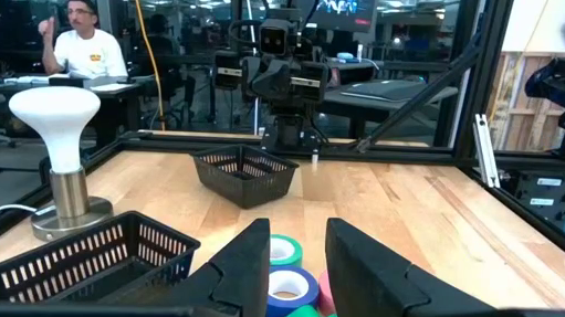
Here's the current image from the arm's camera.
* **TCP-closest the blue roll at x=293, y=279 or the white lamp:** the blue roll
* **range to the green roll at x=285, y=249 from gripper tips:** 0.295 m
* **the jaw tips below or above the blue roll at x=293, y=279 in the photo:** above
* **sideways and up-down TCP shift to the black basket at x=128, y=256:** 0.162 m left, then 0.171 m down
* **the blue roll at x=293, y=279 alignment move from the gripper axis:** 0.019 m right, then 0.166 m down
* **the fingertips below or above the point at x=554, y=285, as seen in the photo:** above
